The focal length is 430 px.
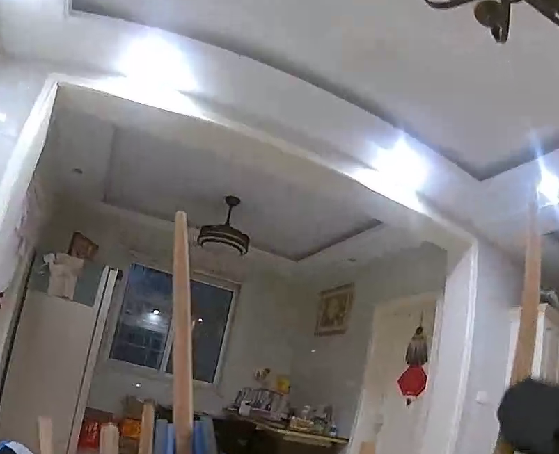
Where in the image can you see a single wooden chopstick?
[183, 333]

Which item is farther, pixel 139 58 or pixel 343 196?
pixel 343 196

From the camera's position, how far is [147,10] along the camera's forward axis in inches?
77.95

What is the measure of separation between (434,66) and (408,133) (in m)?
0.598

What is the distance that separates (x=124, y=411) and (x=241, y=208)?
8.067 feet

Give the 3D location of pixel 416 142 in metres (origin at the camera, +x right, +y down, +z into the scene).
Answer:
(0.853, -0.545, 2.525)

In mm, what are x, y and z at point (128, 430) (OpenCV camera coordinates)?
(-1457, 2000, 3680)

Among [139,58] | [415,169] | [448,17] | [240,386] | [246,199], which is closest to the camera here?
[448,17]

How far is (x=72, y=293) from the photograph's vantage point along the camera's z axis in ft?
10.452

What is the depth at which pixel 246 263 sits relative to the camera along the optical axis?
504.8 centimetres

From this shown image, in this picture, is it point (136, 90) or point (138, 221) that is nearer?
point (136, 90)

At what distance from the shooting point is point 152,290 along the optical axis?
14.895 ft

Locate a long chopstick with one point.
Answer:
(529, 305)

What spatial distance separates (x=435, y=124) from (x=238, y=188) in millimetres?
1940

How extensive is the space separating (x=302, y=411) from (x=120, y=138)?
9.867 ft

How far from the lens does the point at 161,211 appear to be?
4496mm

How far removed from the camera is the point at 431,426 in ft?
8.883

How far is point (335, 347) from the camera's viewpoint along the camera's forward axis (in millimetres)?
4264

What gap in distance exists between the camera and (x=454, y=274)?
3.140 meters
